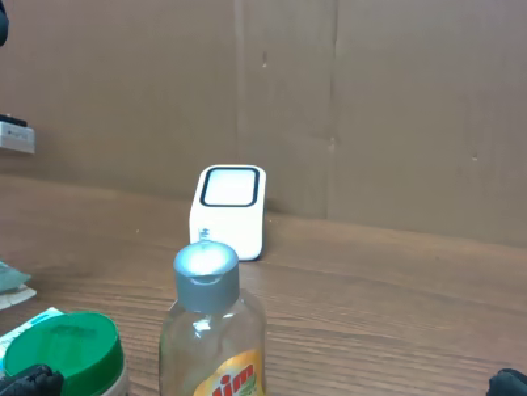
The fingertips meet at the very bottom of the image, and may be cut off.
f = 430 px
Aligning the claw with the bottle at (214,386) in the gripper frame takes 1 in to the left and 3 in down.
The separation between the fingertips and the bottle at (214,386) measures 5 in.
